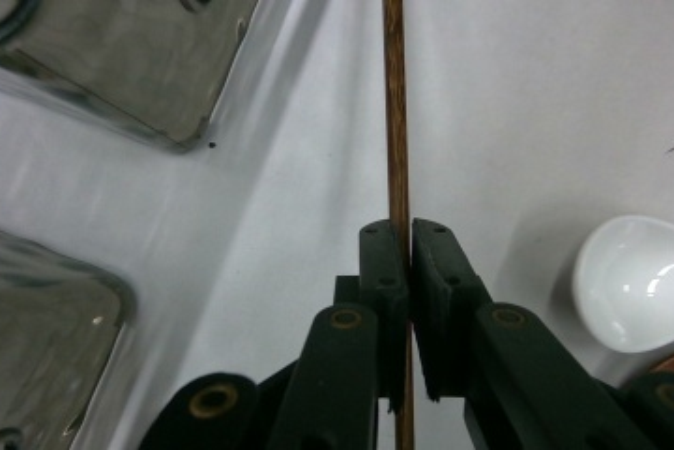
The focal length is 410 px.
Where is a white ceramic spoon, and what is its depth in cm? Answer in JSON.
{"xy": [661, 280], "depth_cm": 13.0}
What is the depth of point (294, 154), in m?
0.140
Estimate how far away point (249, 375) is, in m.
0.135
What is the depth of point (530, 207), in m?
0.142
